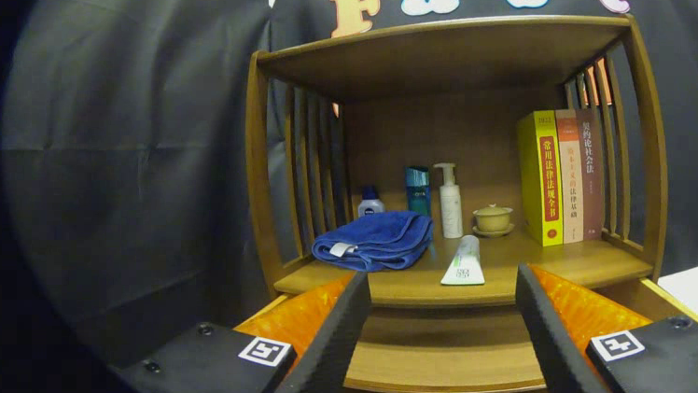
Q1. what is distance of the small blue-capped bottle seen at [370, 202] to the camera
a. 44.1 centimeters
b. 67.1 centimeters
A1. b

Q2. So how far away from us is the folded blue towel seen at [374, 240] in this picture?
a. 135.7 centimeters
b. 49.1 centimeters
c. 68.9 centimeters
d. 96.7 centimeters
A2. b

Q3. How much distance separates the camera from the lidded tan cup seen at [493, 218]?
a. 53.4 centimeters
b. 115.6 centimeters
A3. a

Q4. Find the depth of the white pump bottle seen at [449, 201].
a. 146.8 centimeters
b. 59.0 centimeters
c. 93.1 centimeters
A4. b

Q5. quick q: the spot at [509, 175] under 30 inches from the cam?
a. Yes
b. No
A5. a

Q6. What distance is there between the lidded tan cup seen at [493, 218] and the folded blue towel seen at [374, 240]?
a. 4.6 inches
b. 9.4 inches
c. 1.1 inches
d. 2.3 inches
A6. b

